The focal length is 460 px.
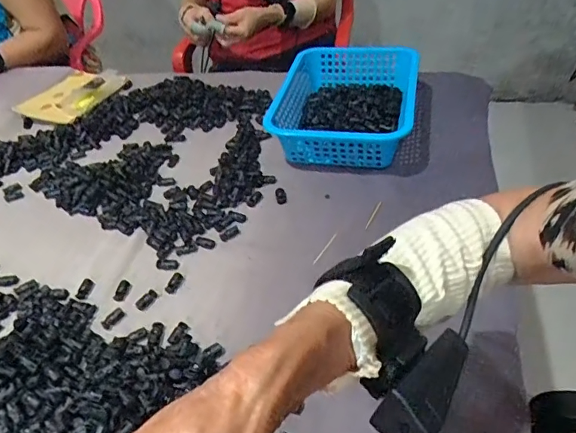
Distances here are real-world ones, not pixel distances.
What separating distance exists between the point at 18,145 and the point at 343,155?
1.997 ft

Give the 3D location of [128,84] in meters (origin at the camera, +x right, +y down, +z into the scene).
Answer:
(-0.357, -0.295, 1.028)

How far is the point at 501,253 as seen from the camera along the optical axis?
28.9 centimetres

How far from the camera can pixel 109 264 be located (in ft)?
2.018

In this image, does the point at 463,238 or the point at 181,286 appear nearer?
the point at 463,238

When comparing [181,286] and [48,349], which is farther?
[181,286]

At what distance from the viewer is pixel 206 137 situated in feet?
2.725

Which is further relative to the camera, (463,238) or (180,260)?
(180,260)

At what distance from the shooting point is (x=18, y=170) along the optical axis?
0.812m

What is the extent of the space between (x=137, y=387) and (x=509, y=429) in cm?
34.3

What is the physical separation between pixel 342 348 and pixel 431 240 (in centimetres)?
9.4

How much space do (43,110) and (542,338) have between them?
96.4cm

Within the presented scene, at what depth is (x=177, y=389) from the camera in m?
0.445

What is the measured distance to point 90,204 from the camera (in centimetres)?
71.2

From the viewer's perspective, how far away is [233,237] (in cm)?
63.1

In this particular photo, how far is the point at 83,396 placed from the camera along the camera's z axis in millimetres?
452

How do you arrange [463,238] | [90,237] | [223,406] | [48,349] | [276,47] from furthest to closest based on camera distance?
[276,47] > [90,237] > [48,349] > [463,238] > [223,406]

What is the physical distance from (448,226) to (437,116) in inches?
25.55

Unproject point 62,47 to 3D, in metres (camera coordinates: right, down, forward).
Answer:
(-0.605, -0.453, 1.230)

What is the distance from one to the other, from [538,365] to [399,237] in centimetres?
36.7

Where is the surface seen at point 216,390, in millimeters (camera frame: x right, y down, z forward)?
(-30, 72, 190)

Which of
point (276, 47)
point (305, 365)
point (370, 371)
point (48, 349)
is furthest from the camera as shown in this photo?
point (276, 47)

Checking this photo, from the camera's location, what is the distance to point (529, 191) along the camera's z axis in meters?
0.303
